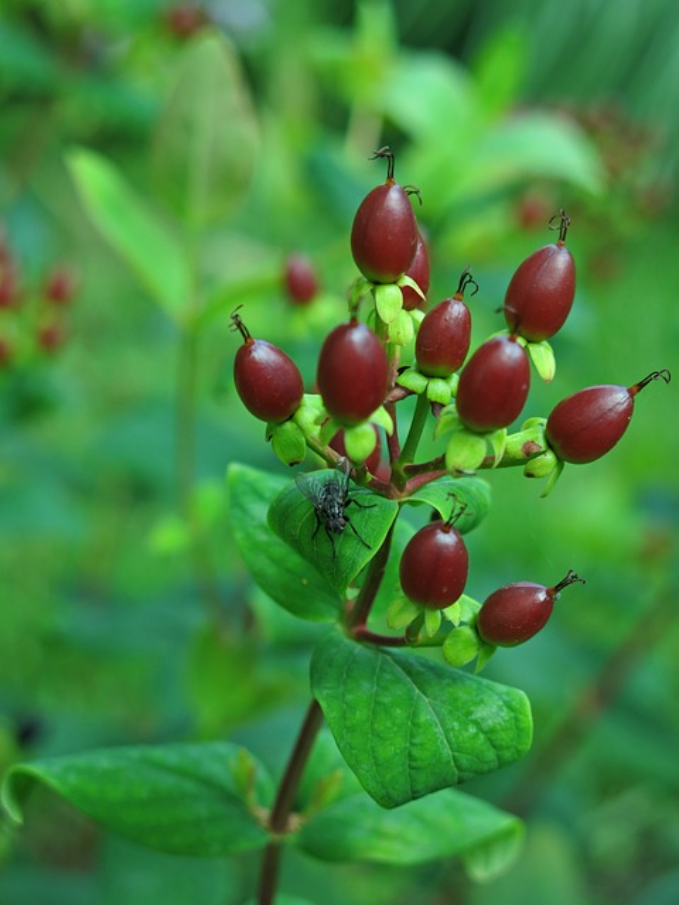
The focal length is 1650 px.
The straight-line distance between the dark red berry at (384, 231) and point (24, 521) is 16.7 cm.
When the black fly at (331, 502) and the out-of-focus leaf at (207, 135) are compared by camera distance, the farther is the out-of-focus leaf.
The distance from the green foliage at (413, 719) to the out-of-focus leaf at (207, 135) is 14.2 cm.
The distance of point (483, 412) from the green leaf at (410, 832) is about 6.6 cm.
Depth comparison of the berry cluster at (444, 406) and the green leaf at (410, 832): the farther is the green leaf.
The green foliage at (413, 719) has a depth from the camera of 16.5 cm.
